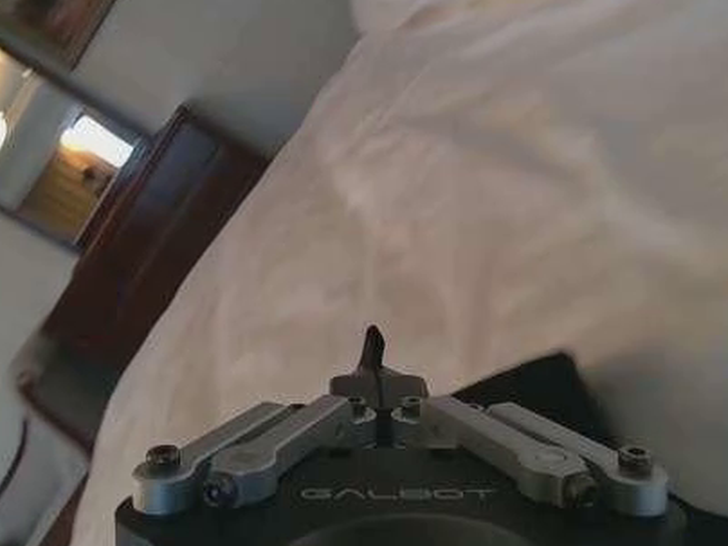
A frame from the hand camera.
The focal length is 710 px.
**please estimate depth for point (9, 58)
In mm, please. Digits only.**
3028

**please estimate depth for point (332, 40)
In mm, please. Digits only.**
3286

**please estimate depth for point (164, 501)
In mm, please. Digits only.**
117

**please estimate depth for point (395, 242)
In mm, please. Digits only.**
583

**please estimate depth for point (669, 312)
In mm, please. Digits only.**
297

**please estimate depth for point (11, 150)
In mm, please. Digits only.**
3132

